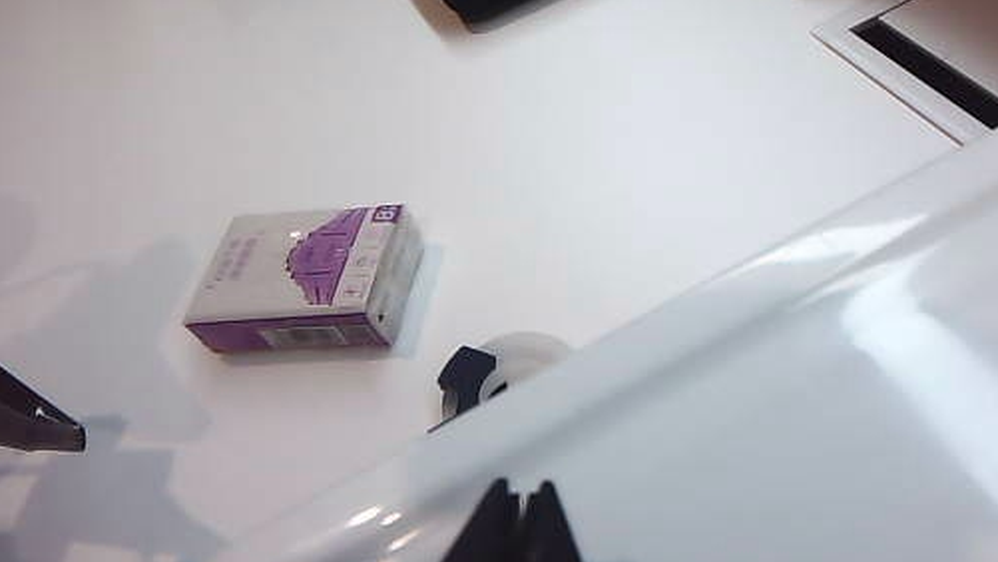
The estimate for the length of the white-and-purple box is 8.0 centimeters.
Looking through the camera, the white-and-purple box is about 34.5 centimeters away.
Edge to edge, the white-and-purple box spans 5.6 centimeters.
